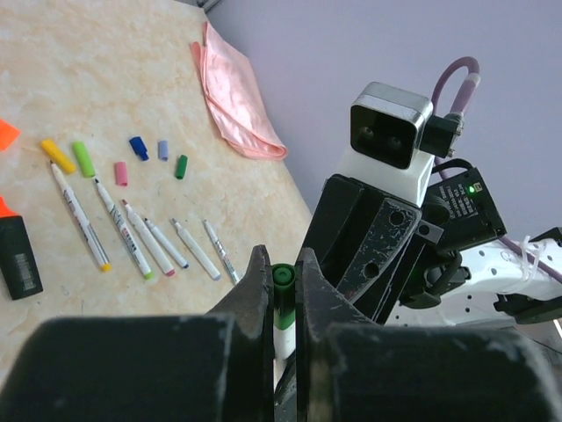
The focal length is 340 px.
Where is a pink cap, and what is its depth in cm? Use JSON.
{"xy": [121, 180], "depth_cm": 42.8}
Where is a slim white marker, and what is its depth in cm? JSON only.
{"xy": [133, 217], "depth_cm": 42.3}
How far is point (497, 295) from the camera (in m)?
0.482
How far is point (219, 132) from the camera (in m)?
0.663
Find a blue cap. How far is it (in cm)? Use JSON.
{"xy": [139, 149], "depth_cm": 47.0}
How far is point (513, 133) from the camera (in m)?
0.713
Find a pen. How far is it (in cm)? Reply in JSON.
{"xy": [92, 241], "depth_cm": 36.8}
